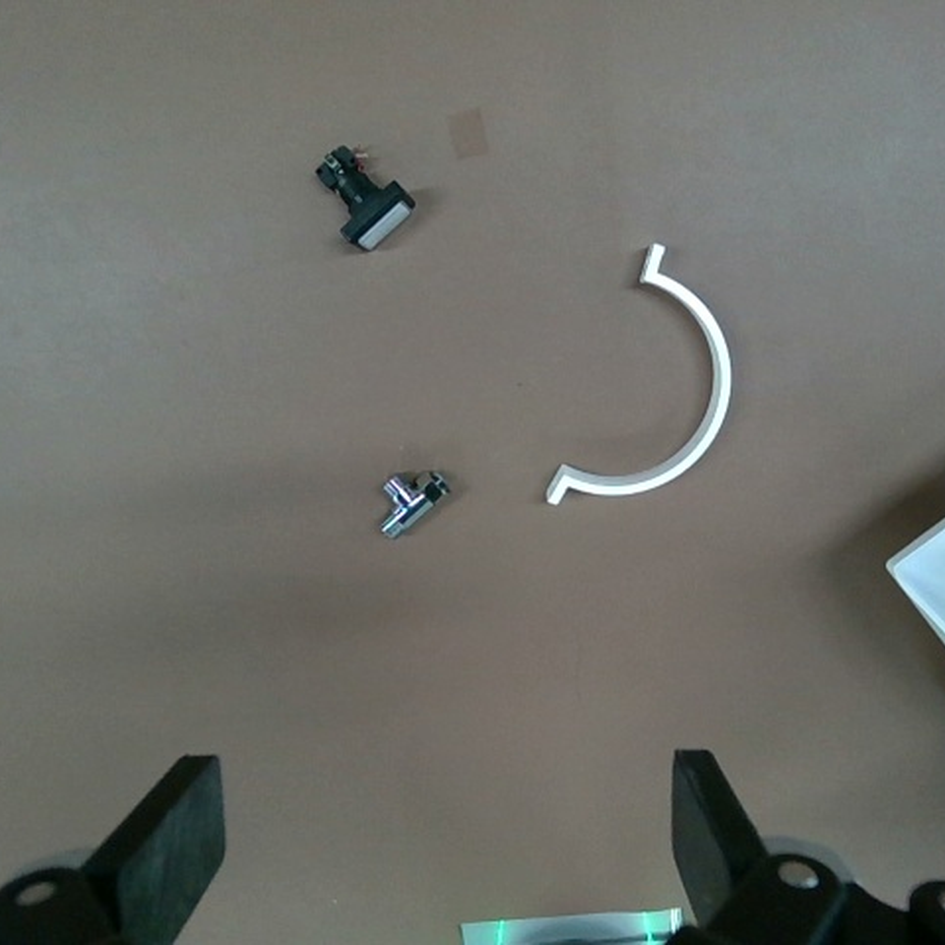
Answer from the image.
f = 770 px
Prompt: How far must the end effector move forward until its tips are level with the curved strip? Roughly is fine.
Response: 39 cm.

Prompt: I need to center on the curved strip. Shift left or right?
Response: Right.

